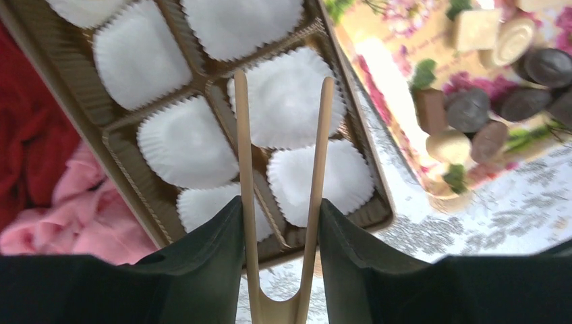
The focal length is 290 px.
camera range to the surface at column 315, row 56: 8.8 in
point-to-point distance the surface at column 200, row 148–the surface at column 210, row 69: 3.3 in
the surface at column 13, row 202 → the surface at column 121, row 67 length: 6.9 in
